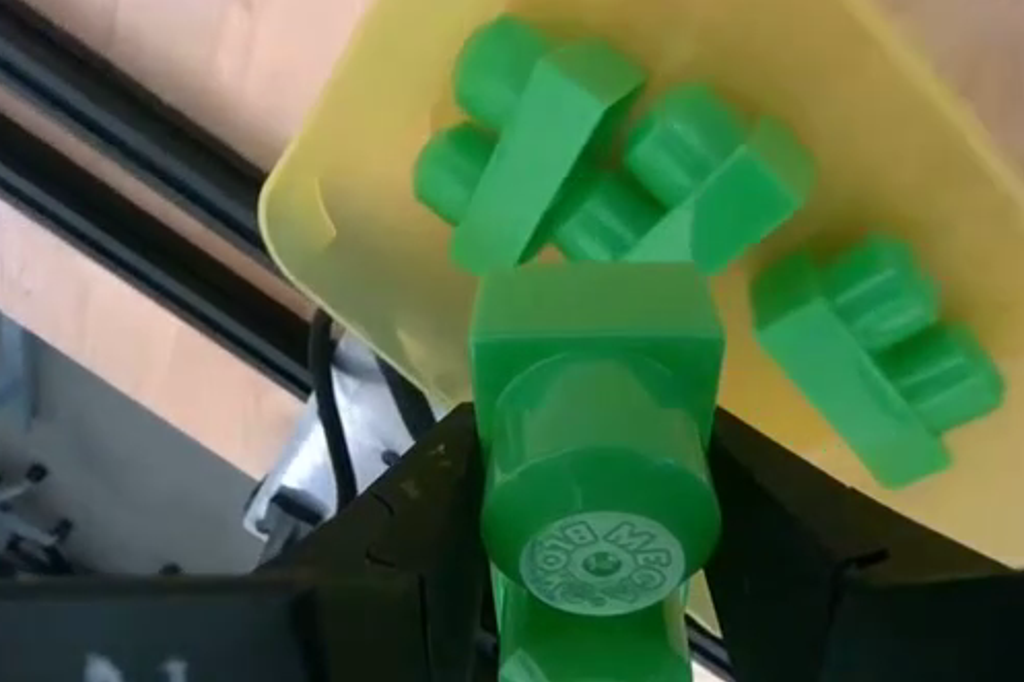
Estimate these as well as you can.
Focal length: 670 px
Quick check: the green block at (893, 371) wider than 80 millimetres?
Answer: no
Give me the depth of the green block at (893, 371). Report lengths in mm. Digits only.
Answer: 171
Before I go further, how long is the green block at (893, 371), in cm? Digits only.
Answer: 5.9
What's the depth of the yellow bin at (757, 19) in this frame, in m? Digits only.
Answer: 0.161
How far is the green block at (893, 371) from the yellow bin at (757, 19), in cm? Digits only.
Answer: 9.5
